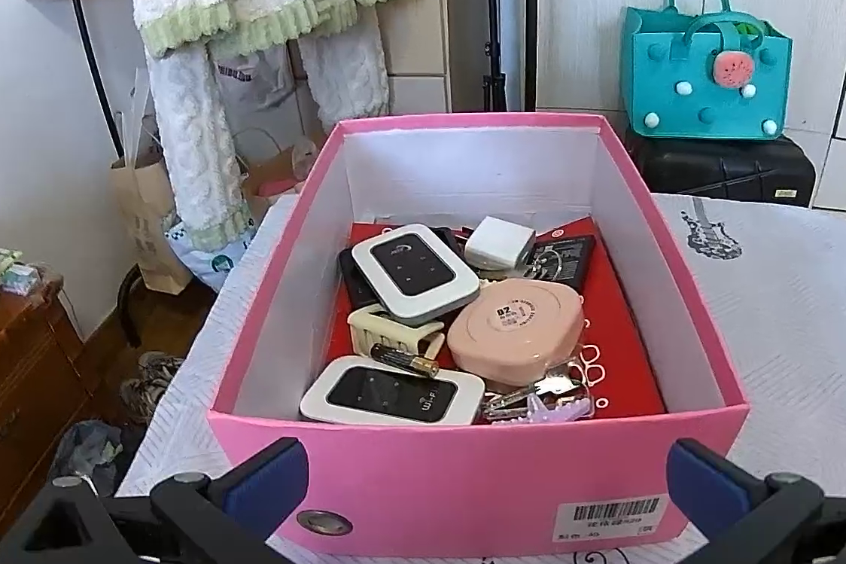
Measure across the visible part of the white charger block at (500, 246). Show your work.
Physical span ≈ 4.7 cm
Edges: (469, 238), (528, 254)
Span in pixels = sqrt((528 - 469)^2 + (254 - 238)^2) = 61 px
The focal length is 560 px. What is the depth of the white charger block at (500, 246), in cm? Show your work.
Depth = focal length * physical span / span in pixels = 560 * 4.7 / 61 = 43.1 cm
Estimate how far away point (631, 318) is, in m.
0.356
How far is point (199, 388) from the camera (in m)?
0.348
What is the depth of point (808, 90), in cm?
101.4
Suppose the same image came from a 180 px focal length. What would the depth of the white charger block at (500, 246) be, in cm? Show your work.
Depth = focal length * physical span / span in pixels = 180 * 4.7 / 61 = 13.9 cm
